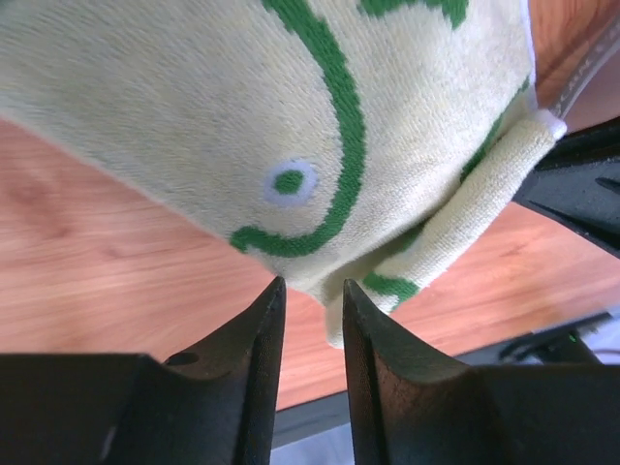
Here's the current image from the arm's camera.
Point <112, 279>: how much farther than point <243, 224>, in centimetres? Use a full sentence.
In this image, point <112, 279> is behind point <243, 224> by roughly 2.1 cm.
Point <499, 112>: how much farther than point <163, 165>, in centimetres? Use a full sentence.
In this image, point <499, 112> is behind point <163, 165> by roughly 2.2 cm.
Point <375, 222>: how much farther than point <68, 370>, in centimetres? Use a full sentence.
In this image, point <375, 222> is behind point <68, 370> by roughly 11.3 cm.
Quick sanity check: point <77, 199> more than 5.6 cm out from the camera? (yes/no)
Yes.
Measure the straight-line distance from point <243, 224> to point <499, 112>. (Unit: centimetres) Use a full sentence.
Between point <243, 224> and point <499, 112>, the distance is 10.1 cm.
